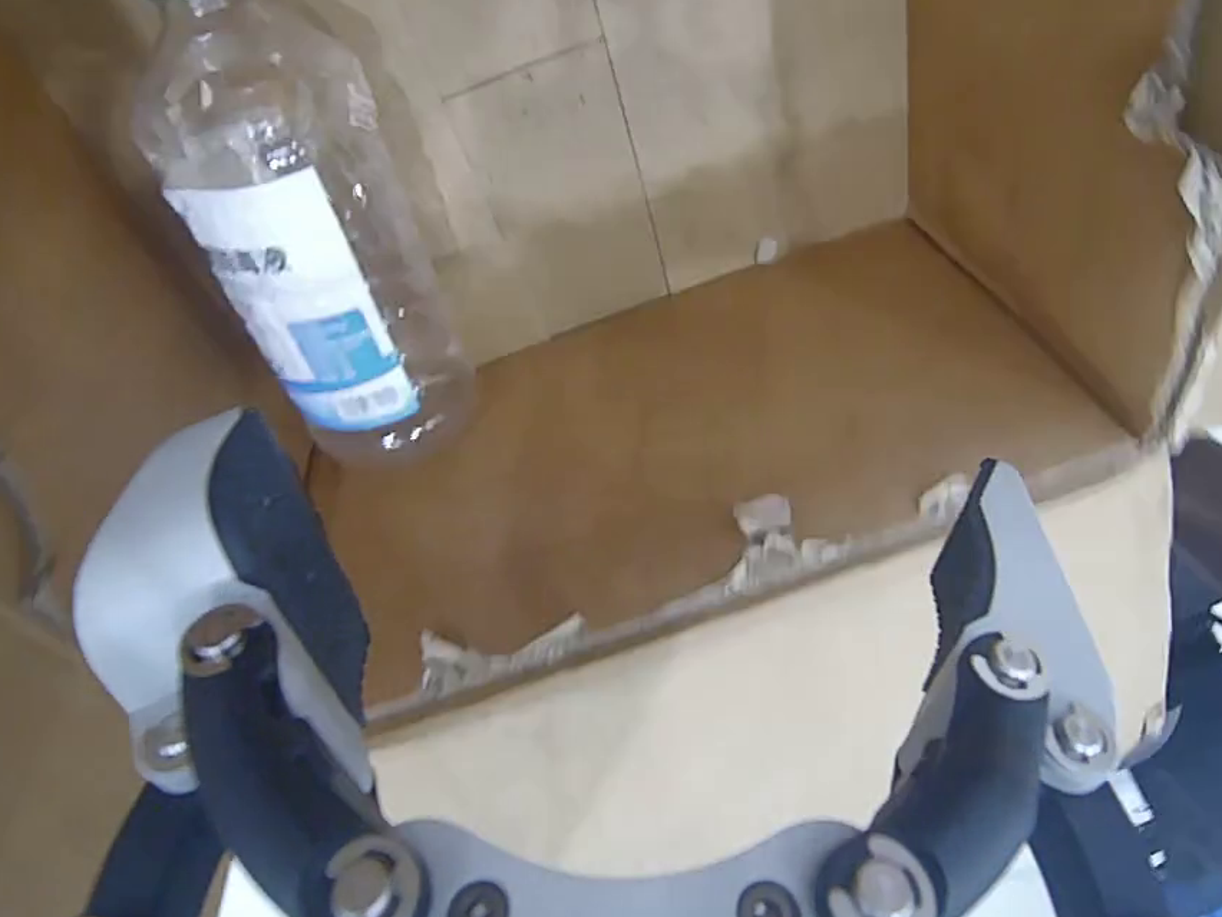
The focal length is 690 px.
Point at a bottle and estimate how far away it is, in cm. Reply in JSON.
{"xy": [264, 148], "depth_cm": 18.1}
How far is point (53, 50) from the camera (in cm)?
20.3
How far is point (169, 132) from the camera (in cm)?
18.2
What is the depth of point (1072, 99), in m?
0.18
